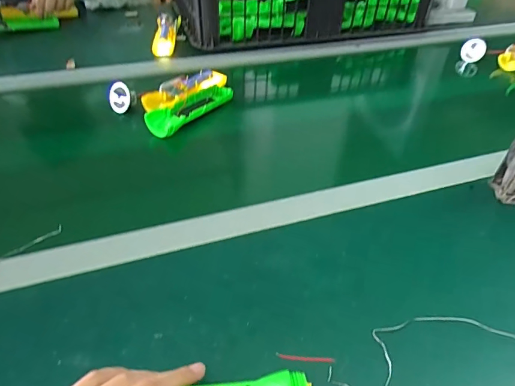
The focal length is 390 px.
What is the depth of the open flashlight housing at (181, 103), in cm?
64.4
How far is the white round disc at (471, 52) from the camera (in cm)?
84.7
